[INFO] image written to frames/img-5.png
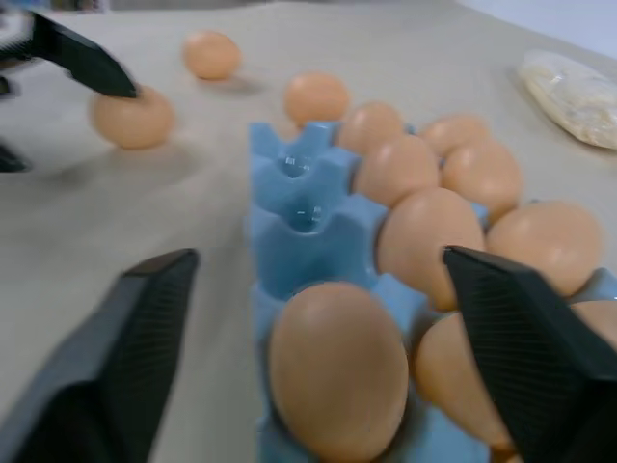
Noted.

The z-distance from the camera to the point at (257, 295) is 13.1 cm.
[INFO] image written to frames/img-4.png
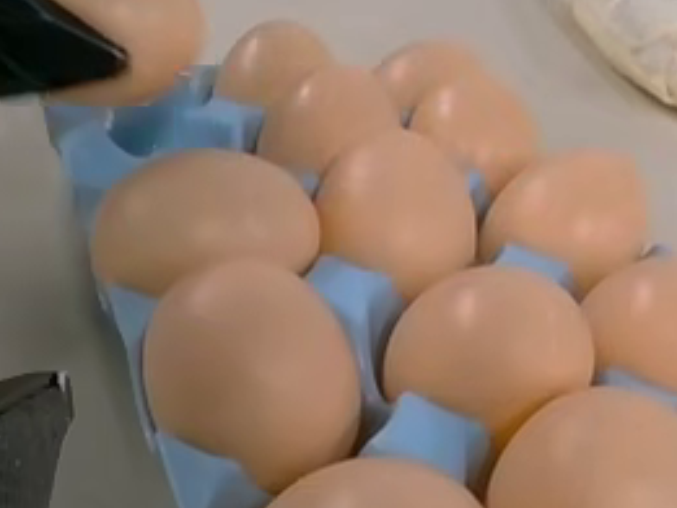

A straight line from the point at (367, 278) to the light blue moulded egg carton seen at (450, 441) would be 5.2 cm long.
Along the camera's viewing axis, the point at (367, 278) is 22.6 cm out.
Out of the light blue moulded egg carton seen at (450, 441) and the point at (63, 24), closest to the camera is the light blue moulded egg carton seen at (450, 441).
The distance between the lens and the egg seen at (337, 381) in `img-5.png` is 10.2 cm.
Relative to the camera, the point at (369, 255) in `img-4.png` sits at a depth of 23.3 cm.
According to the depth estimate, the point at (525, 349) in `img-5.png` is 6.8 cm from the camera.
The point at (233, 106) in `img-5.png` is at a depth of 30.9 cm.
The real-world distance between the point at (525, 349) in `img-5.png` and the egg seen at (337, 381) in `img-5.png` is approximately 5.0 cm.
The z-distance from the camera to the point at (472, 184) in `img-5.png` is 18.7 cm.
